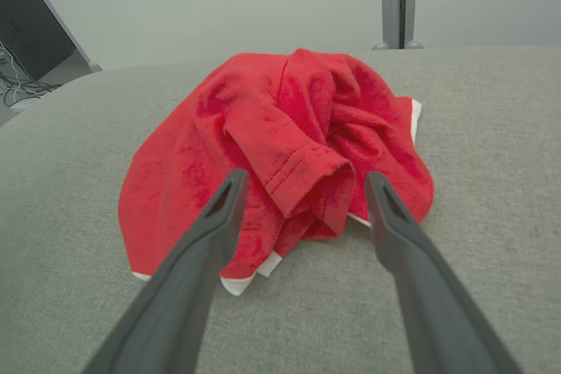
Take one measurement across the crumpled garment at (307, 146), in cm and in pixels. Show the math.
Real size ≈ 25.1 cm
Edge pixels: (119, 222), (418, 102)
Size in the image = √((418 - 119)² + (222 - 102)²) = 322 px
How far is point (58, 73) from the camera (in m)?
1.758
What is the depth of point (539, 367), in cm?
13.0
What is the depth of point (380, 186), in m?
0.098
